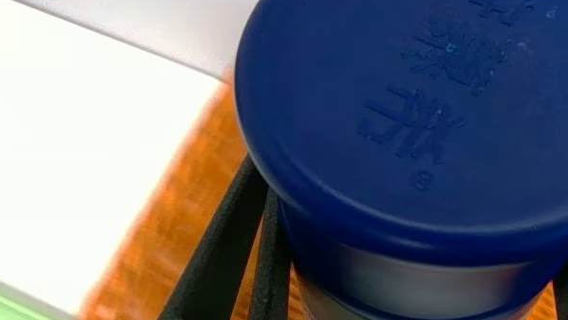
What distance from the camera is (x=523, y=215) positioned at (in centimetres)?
6.1

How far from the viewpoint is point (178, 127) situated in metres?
0.387

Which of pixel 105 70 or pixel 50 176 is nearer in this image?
pixel 50 176

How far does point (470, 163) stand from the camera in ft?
0.211

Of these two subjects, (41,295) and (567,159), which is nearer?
(567,159)

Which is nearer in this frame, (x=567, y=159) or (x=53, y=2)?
(x=567, y=159)

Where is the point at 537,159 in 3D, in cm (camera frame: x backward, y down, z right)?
(-6.4, 0.0, 2.7)

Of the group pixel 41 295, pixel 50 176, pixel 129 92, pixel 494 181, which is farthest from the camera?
pixel 129 92

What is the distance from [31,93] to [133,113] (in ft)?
0.221

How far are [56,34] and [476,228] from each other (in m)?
0.414

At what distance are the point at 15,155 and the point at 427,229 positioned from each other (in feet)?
1.204

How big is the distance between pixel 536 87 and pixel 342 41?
0.077 feet

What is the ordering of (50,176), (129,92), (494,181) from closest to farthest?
(494,181), (50,176), (129,92)

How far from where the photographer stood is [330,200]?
0.064m

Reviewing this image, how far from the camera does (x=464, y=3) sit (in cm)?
7.6

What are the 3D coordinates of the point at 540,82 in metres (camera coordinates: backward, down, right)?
(-0.069, -0.009, 0.030)

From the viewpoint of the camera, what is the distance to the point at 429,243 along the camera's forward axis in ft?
0.200

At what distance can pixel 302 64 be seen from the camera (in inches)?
2.90

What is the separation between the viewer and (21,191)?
37.4 cm

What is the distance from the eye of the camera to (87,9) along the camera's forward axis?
0.402 meters

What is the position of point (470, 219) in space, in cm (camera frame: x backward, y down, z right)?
(-6.1, 0.6, 1.9)

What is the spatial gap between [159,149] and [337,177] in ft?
1.068
